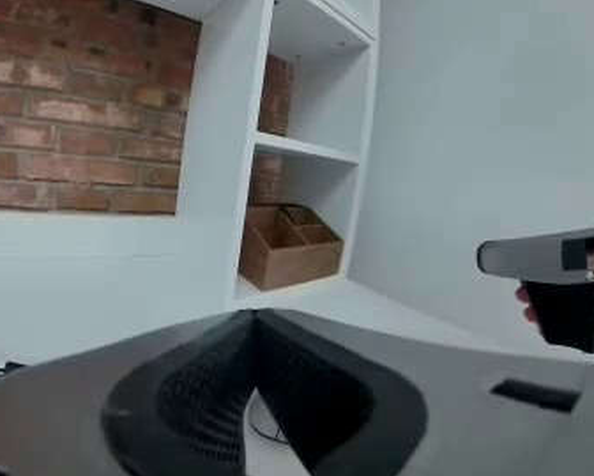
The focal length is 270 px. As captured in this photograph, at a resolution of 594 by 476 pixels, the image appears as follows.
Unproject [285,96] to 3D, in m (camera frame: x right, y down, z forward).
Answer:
(-0.024, -0.412, 0.711)

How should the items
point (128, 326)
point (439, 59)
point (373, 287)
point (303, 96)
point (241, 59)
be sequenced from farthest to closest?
1. point (373, 287)
2. point (439, 59)
3. point (303, 96)
4. point (241, 59)
5. point (128, 326)

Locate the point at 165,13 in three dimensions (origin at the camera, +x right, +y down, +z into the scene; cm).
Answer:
(-27.7, -48.7, 40.5)

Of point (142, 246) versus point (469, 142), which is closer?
point (142, 246)

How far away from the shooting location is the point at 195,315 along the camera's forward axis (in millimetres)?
353

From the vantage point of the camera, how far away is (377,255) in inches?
34.70

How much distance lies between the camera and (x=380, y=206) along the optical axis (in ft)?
2.82

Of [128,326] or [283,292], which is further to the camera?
[283,292]

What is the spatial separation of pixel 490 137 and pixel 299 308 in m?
0.64

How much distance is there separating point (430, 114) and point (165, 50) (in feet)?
2.42

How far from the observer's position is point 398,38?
0.72 metres

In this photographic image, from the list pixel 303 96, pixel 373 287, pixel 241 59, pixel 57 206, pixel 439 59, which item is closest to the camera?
pixel 241 59

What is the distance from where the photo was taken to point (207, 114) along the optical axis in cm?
39.4

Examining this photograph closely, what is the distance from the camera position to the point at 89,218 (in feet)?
1.30

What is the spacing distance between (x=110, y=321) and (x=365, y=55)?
635 mm

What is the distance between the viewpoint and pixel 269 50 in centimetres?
52.0

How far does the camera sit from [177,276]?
0.45 m

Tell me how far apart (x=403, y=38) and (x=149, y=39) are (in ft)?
2.55

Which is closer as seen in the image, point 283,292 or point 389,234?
point 283,292

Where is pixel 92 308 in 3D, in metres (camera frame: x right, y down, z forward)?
(-0.260, 0.106, 0.293)

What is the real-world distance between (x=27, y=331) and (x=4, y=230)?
0.24 m

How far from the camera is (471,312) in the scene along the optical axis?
693 millimetres

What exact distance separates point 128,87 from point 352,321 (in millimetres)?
611
